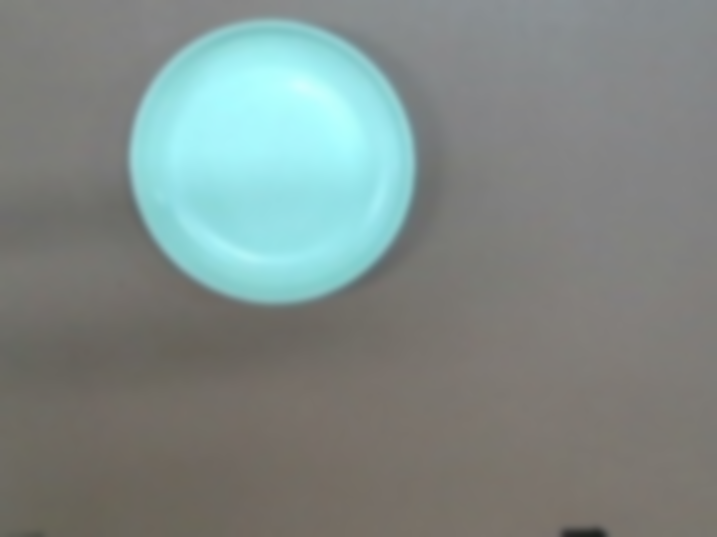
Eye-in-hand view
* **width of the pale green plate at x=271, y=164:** 197 millimetres
